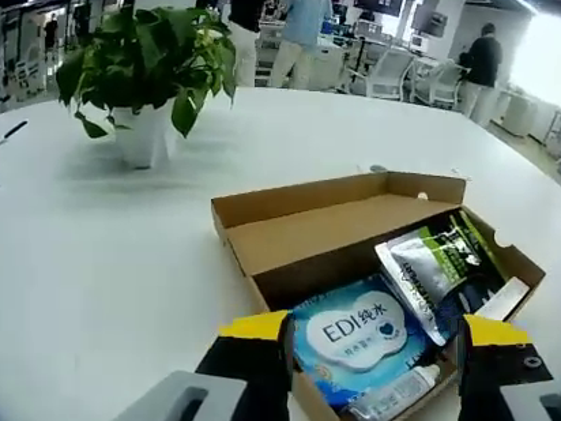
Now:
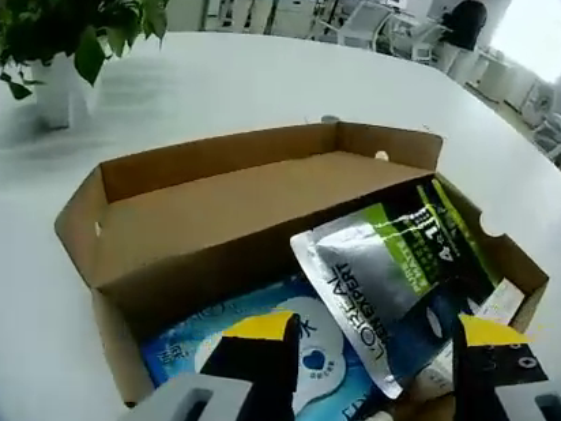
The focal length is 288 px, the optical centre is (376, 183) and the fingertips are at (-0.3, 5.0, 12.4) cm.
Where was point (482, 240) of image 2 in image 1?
[496, 250]
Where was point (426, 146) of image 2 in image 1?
[454, 187]
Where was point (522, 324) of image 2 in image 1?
[524, 302]
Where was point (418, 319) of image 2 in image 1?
[454, 299]
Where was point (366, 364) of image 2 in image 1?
[423, 324]
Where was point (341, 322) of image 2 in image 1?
[406, 298]
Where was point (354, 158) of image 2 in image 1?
[402, 198]
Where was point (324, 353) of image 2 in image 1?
[392, 324]
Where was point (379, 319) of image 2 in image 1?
[429, 297]
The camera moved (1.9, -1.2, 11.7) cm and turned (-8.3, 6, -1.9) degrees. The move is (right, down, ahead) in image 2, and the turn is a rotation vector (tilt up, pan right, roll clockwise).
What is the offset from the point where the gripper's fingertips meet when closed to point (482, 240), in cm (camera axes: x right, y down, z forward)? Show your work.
Match in image 1: (496, 250)
Lens distortion: too large to triangulate
Estimated depth ≈ 25.0 cm
Right of the camera ≈ 9.8 cm
Down from the camera ≈ 5.3 cm
Offset = (right, down, depth) - fingertips = (9.8, 5.3, 25.0) - (-0.3, 5.0, 12.4) = (10.1, 0.3, 12.6) cm
Between the fingers? no
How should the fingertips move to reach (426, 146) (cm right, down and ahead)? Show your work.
Match in image 1: (454, 187)
Lens distortion: small
With the camera's turn undone = (454, 187) rotated by (8.3, -6, 1.9) degrees = (423, 147)
Parallax in x = 423 - 426 = -3 px, too small to triangulate
Estimated depth ≈ 29.3 cm
Right of the camera = (x - centre x) · depth / focal length = (426 - 376) · 29.3 / 288 = 5.1 cm
Down from the camera = (y - centre y) · depth / focal length = (146 - 183) · 29.3 / 288 = -3.8 cm
Offset = (right, down, depth) - fingertips = (5.1, -3.8, 29.3) - (-0.3, 5.0, 12.4) = (5.4, -8.8, 16.9) cm
Between the fingers? no
